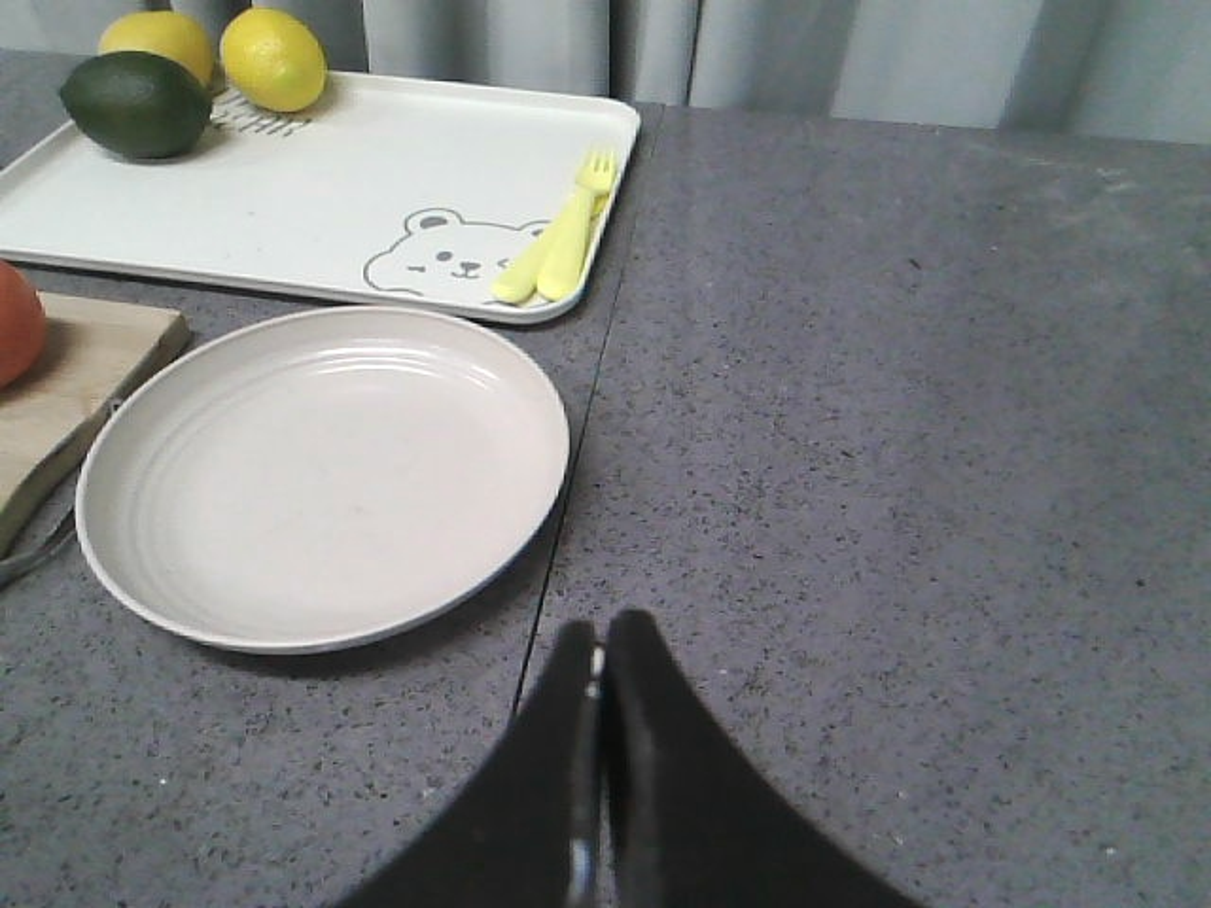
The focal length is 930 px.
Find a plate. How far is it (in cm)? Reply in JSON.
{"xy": [333, 471], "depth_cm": 41.7}
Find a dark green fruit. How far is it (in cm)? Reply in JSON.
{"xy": [137, 103], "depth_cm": 57.6}
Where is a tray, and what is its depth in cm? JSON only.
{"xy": [392, 193], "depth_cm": 59.2}
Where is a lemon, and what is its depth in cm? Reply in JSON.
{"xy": [271, 55], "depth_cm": 62.5}
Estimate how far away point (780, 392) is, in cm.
46.4
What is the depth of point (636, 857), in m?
0.073
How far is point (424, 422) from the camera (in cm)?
44.0
